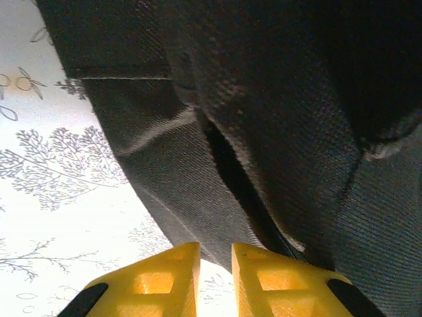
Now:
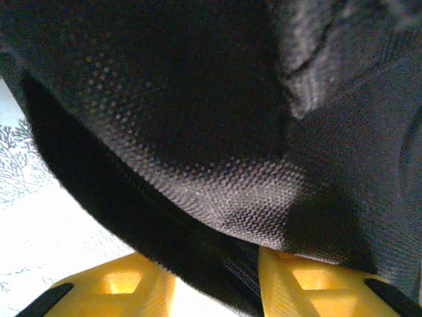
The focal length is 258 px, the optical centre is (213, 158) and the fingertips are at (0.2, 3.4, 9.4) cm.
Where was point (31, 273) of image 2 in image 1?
[87, 258]
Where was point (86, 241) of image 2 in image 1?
[131, 232]
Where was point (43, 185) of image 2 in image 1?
[100, 183]
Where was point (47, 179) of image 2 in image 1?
[103, 179]
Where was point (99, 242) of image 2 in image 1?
[141, 232]
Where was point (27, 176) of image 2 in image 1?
[88, 176]
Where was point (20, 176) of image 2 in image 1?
[82, 175]
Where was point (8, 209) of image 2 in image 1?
[72, 204]
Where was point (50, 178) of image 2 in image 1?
[106, 178]
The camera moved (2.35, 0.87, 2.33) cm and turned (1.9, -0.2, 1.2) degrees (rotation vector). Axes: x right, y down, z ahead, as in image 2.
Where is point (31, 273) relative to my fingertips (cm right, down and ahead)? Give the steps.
In image 1: (87, 258)
Lens distortion: small
Without the rotation = (87, 258) rotated by (-1.9, 0.2, -1.2) degrees = (89, 270)
Parallax in x = 89 - 31 = 58 px
Pixels from centre = 89 - 213 = -124 px
Depth = (focal length * move right - pixels from centre * move ahead) / parallax = (258 * 2.35 - (-124) * 2.33) / 58 = (606.3 - (-288.92)) / 58 = 895.22 / 58 = 15.4 cm
Right of the camera = (x - centre x) * depth / focal length = (31 - 213) * 15.4 / 258 = -10.9 cm
Down from the camera = (y - centre y) * depth / focal length = (273 - 158) * 15.4 / 258 = 6.9 cm
From the fingertips = (right, down, depth) - fingertips = (-10.9, 6.9, 15.4) - (0.2, 3.4, 9.4) = (-11.1, 3.5, 6.0) cm
Would the fingertips close on that exact spot? no
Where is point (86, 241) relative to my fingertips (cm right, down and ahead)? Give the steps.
In image 1: (131, 232)
Lens distortion: small
Without the rotation = (131, 232) rotated by (-1.9, 0.2, -1.2) degrees = (133, 243)
Parallax in x = 133 - 86 = 47 px
Pixels from centre = 133 - 213 = -80 px
Depth = (focal length * move right - pixels from centre * move ahead) / parallax = (258 * 2.35 - (-80) * 2.33) / 47 = (606.3 - (-186.4)) / 47 = 792.7 / 47 = 16.9 cm
Right of the camera = (x - centre x) * depth / focal length = (86 - 213) * 16.9 / 258 = -8.3 cm
Down from the camera = (y - centre y) * depth / focal length = (241 - 158) * 16.9 / 258 = 5.4 cm
From the fingertips = (right, down, depth) - fingertips = (-8.3, 5.4, 16.9) - (0.2, 3.4, 9.4) = (-8.5, 2.0, 7.5) cm
Would the fingertips close on that exact spot? no
